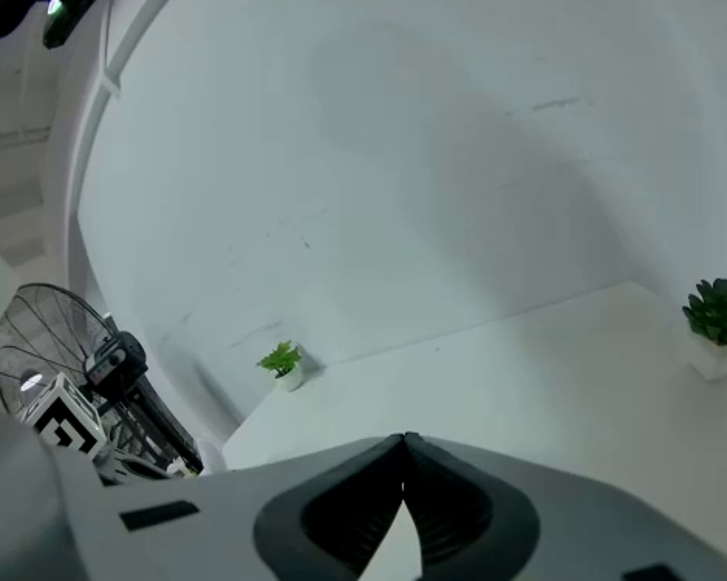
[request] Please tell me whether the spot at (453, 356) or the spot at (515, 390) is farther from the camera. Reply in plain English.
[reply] Between the spot at (453, 356) and the spot at (515, 390), the greater distance from the camera belongs to the spot at (453, 356).
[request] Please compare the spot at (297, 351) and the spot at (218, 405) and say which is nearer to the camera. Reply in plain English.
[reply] In the depth comparison of the spot at (297, 351) and the spot at (218, 405), the closer one is the spot at (297, 351).
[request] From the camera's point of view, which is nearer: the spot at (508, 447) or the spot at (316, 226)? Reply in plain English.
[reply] The spot at (508, 447) and the spot at (316, 226) differ in depth, and the closer of them is the spot at (508, 447).
